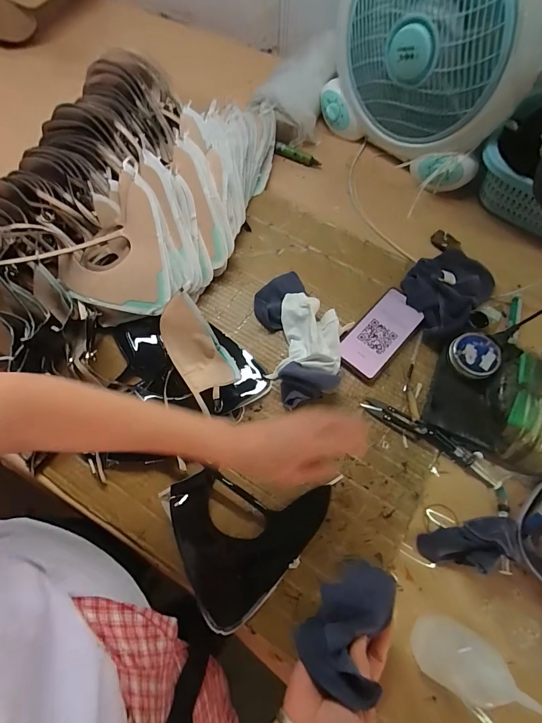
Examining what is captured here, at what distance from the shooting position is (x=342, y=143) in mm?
762

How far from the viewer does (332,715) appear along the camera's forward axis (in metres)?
0.320

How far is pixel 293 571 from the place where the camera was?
445 mm

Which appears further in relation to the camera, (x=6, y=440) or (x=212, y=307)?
(x=212, y=307)

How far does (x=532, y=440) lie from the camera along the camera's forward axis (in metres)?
0.466

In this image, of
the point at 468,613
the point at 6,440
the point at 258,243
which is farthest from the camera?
the point at 258,243

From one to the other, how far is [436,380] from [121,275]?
19.93 inches

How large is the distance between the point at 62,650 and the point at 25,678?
4.4cm

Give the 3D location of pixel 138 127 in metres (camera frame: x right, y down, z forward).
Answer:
(-0.249, -0.441, 0.678)

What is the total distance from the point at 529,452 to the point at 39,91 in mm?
1394

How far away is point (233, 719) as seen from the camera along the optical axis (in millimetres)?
514

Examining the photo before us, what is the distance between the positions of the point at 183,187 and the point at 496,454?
620mm

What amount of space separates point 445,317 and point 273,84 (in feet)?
2.048

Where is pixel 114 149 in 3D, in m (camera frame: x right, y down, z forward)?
(-0.274, -0.372, 0.633)

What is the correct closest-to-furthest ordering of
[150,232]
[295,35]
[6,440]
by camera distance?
[6,440] → [150,232] → [295,35]

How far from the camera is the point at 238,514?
1.549 ft

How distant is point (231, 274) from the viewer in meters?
0.621

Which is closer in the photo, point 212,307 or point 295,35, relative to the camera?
point 212,307

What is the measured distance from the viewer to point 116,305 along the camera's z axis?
54.6cm

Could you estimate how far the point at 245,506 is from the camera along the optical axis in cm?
47.4

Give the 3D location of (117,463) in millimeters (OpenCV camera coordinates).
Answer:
(-208, 139, 490)

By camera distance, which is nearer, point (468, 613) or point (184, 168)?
point (468, 613)

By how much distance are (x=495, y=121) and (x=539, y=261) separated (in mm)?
245
